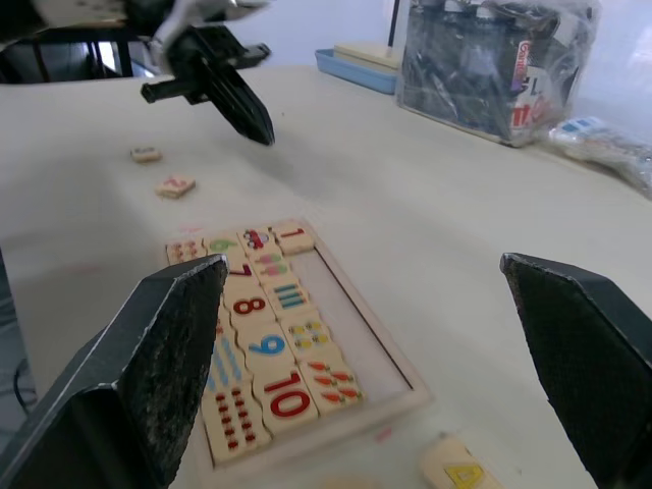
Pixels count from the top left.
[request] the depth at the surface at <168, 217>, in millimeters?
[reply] About 353 mm from the camera.
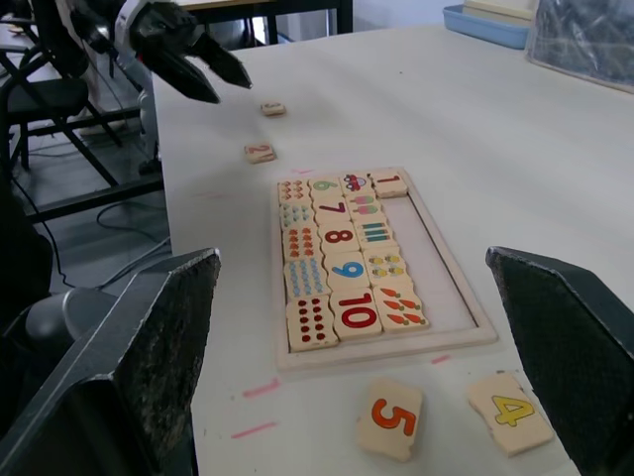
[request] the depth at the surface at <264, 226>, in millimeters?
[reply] About 319 mm from the camera.
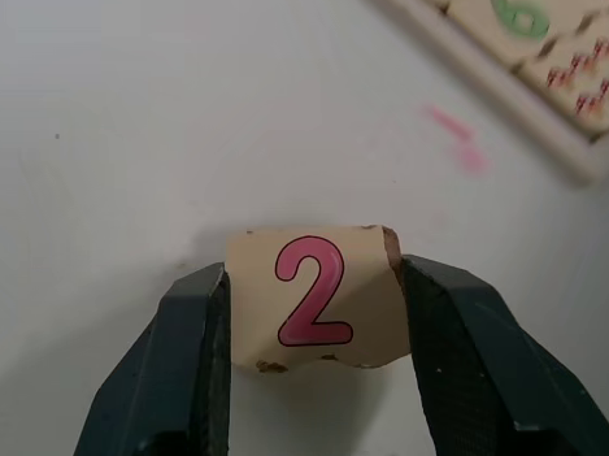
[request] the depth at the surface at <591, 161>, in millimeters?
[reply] About 137 mm from the camera.
